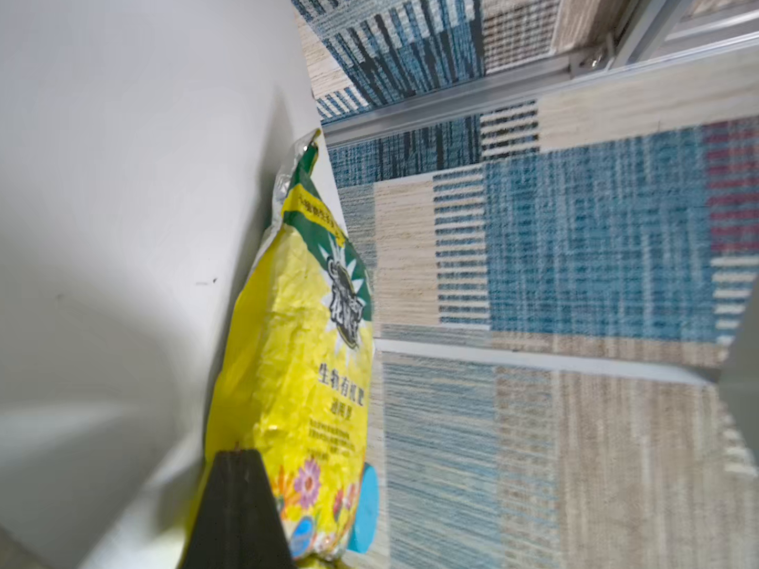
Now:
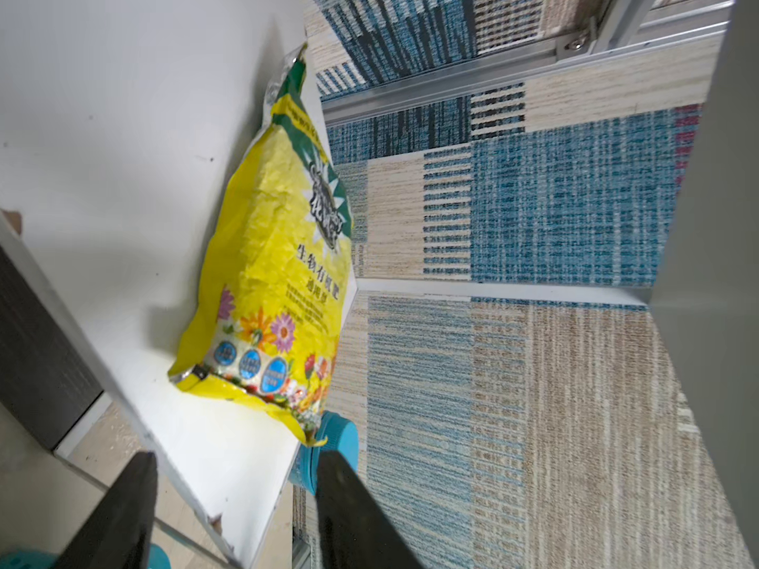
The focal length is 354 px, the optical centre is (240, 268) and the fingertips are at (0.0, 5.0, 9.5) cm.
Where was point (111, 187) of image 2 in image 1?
[92, 367]
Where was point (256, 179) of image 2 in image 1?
[268, 298]
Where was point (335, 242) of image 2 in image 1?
[356, 334]
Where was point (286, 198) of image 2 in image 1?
[303, 315]
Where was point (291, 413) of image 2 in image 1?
[318, 558]
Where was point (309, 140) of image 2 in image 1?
[325, 230]
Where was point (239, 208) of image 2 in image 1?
[249, 338]
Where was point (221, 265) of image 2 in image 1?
[231, 418]
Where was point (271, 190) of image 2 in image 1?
[286, 309]
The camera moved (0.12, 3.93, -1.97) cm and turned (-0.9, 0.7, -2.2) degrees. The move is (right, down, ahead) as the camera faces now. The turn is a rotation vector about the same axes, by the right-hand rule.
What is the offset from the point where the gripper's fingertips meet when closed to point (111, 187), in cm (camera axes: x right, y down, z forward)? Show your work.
Same point in image 1: (92, 367)
Lens distortion: small
Without the rotation = (92, 367) rotated by (0.9, -0.7, 2.2) degrees = (84, 356)
Parallax in y = 356 − 187 = 169 px
Pixels from centre = 356 − 268 = 88 px
Depth = (focal length × move down − pixels from centre × move ahead) ÷ parallax = (354 × 3.93 − 88 × (-1.97)) ÷ 169 = (1391.22 − (-173.36)) ÷ 169 = 1564.58 ÷ 169 = 9.3 cm
Right of the camera = (x − centre x) × depth ÷ focal length = (111 − 240) × 9.3 ÷ 354 = -3.4 cm
Down from the camera = (y − centre y) × depth ÷ focal length = (187 − 268) × 9.3 ÷ 354 = -2.1 cm
Offset = (right, down, depth) − fingertips = (-3.4, -2.1, 9.3) − (0.0, 5.0, 9.5) = (-3.4, -7.1, -0.2) cm
If I closed now, would that point be between the fingertips? no
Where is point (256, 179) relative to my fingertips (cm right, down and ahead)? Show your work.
Same point in image 1: (268, 298)
Lens distortion: small
Without the rotation = (268, 298) rotated by (0.9, -0.7, 2.2) degrees = (263, 293)
Parallax in y = 293 − 179 = 114 px
Pixels from centre = 293 − 268 = 25 px
Depth = (focal length × move down − pixels from centre × move ahead) ÷ parallax = (354 × 3.93 − 25 × (-1.97)) ÷ 114 = (1391.22 − (-49.25)) ÷ 114 = 1440.47 ÷ 114 = 12.6 cm
Right of the camera ≈ 0.6 cm
Down from the camera ≈ -3.0 cm
Offset = (right, down, depth) − fingertips = (0.6, -3.0, 12.6) − (0.0, 5.0, 9.5) = (0.6, -8.0, 3.1) cm
If I closed now, would that point be between the fingertips? no
